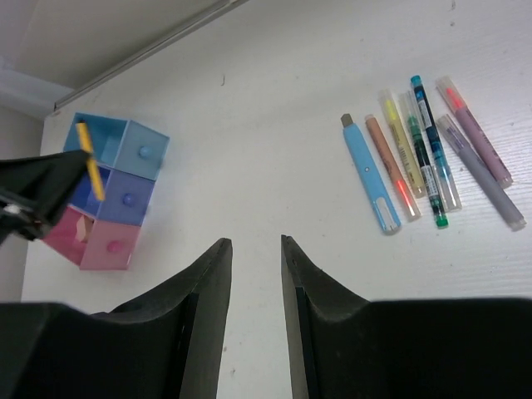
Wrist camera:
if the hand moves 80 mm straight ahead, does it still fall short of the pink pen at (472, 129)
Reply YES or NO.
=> YES
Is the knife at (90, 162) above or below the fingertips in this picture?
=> above
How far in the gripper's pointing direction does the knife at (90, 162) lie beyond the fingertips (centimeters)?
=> 16.6 cm
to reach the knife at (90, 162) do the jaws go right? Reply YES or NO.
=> NO
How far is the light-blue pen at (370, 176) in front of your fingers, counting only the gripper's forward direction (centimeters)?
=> 15.4 cm
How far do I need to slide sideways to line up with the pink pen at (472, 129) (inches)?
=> right 7.5 in
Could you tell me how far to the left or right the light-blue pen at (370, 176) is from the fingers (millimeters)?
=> right 111 mm
